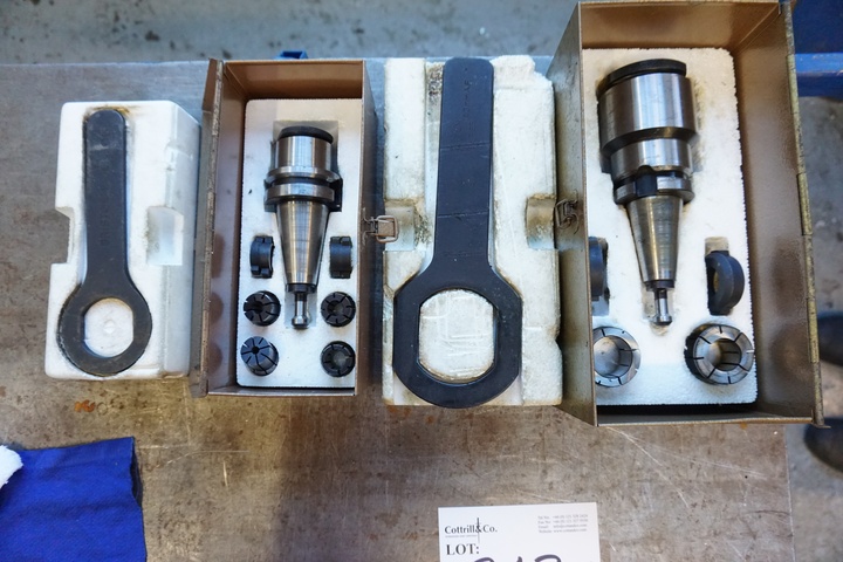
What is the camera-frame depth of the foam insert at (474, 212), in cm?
51.9
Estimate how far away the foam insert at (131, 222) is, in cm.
52.3
